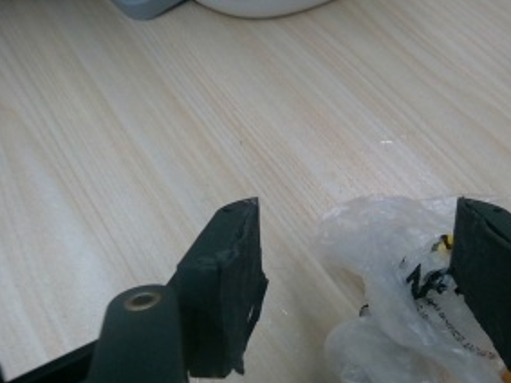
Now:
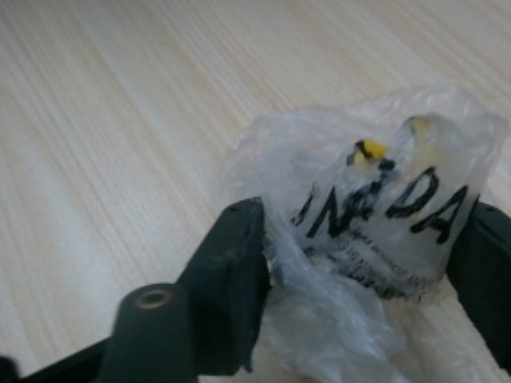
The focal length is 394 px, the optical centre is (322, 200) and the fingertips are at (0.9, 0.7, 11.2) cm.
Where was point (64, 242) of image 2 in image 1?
[59, 236]
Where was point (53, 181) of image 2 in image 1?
[51, 186]
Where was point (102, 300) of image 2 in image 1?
[97, 290]
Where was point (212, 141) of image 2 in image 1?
[188, 159]
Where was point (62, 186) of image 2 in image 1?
[59, 191]
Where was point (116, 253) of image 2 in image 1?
[105, 246]
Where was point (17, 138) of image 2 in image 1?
[20, 149]
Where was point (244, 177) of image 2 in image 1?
[213, 188]
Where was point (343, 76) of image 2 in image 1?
[297, 112]
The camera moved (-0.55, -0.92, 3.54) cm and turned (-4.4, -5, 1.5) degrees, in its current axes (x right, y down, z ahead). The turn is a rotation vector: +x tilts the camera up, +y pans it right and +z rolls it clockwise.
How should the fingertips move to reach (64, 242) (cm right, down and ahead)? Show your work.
Match in image 1: (59, 236)
Lens distortion: small
With the camera's turn undone = (59, 236) rotated by (4.4, 5, -1.5) degrees = (108, 211)
Parallax in x = 108 - 64 = 44 px
Pixels from centre = 108 - 322 = -214 px
Depth = (focal length × move right - pixels from centre × move ahead) / parallax = (394 × (-0.55) - (-214) × 3.54) / 44 = (-216.7 - (-757.56)) / 44 = 540.86 / 44 = 12.3 cm
Right of the camera ≈ -8.2 cm
Down from the camera ≈ 1.4 cm
Offset = (right, down, depth) - fingertips = (-8.2, 1.4, 12.3) - (0.9, 0.7, 11.2) = (-9.1, 0.7, 1.1) cm
Between the fingers? no
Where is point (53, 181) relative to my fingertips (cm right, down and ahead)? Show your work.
Match in image 1: (51, 186)
Lens distortion: small
With the camera's turn undone = (51, 186) rotated by (4.4, 5, -1.5) degrees = (97, 163)
Parallax in x = 97 - 53 = 44 px
Pixels from centre = 97 - 322 = -225 px
Depth = (focal length × move right - pixels from centre × move ahead) / parallax = (394 × (-0.55) - (-225) × 3.54) / 44 = (-216.7 - (-796.5)) / 44 = 579.8 / 44 = 13.2 cm
Right of the camera = (x - centre x) × depth / focal length = (53 - 322) × 13.2 / 394 = -9.0 cm
Down from the camera = (y - centre y) × depth / focal length = (181 - 200) × 13.2 / 394 = -0.6 cm
Offset = (right, down, depth) - fingertips = (-9.0, -0.6, 13.2) - (0.9, 0.7, 11.2) = (-9.9, -1.3, 2.0) cm
Between the fingers? no
